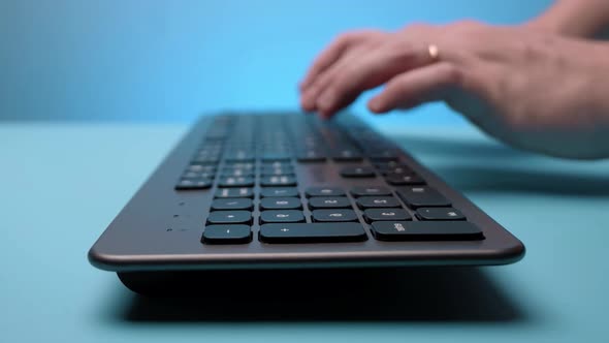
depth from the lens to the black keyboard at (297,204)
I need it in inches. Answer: I'd say 13.4 inches.
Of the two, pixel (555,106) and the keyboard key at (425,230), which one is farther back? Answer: Pixel (555,106), I'd say.
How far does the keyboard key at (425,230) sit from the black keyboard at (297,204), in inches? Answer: It comes to 2.3 inches.
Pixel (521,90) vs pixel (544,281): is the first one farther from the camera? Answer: yep
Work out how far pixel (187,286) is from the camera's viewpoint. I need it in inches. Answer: Looks like 12.0 inches.
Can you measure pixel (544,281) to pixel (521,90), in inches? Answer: They're about 6.4 inches apart.
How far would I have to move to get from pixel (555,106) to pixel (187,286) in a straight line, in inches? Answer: 9.0 inches
